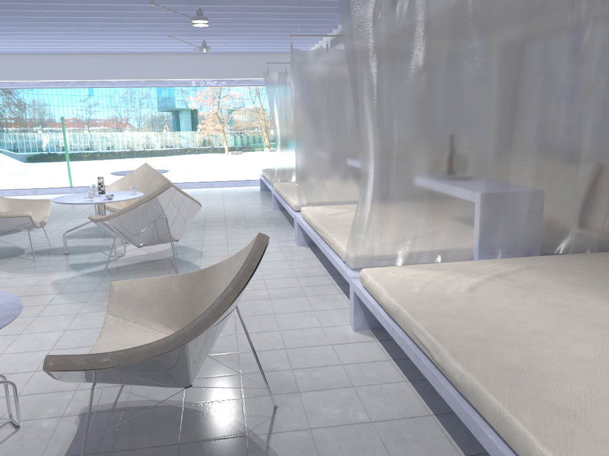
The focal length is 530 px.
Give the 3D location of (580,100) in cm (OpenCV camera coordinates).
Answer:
(161, -74, 307)

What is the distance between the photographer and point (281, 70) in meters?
9.74

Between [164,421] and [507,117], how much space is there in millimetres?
2418

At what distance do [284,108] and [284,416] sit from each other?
18.1 ft

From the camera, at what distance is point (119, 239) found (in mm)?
5641

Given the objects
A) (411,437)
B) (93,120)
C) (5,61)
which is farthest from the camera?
(93,120)

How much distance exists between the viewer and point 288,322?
319cm

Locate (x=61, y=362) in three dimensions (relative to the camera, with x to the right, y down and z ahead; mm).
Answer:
(-766, 425, 1663)

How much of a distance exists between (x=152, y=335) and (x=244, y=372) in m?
0.51

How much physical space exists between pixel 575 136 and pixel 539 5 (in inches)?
30.9

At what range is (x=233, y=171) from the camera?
1170cm

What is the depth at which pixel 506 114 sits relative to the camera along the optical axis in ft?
9.93

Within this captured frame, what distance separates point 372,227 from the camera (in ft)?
9.69

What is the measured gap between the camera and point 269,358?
8.84ft

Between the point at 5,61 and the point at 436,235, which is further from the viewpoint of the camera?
the point at 5,61

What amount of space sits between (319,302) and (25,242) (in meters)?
3.71

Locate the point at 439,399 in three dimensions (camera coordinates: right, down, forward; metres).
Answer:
(0.58, 0.74, 2.26)

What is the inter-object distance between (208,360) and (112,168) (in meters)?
9.51

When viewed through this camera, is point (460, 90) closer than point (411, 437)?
No

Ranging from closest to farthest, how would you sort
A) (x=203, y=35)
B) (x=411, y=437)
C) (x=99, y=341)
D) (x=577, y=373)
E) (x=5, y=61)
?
(x=577, y=373)
(x=411, y=437)
(x=99, y=341)
(x=203, y=35)
(x=5, y=61)

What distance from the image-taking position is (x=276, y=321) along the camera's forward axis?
3203 millimetres

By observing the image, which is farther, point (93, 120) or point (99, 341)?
point (93, 120)

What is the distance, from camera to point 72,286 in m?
4.01
